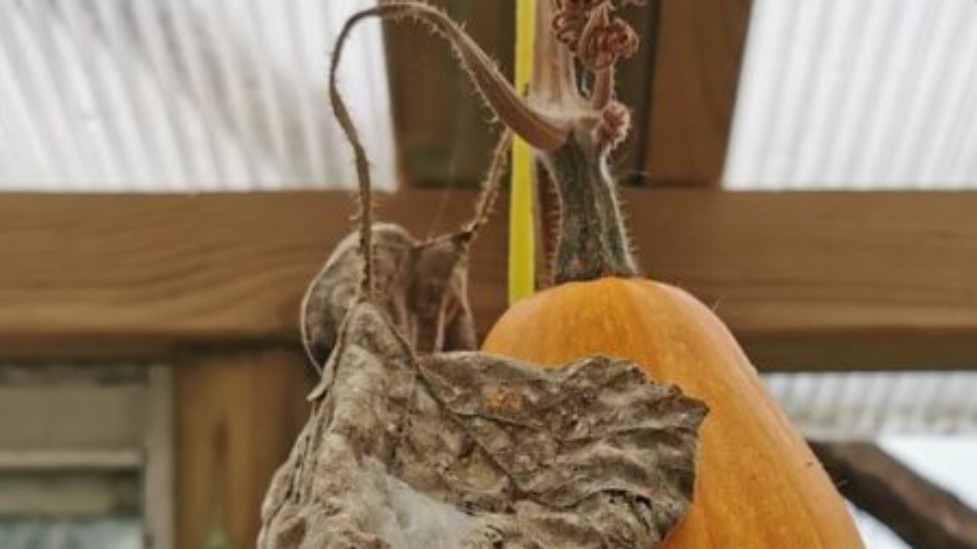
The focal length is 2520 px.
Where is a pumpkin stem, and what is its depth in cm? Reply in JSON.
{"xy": [587, 215], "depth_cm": 64.3}
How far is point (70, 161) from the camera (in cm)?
120.1
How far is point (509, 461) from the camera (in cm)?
56.7
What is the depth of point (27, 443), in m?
1.236
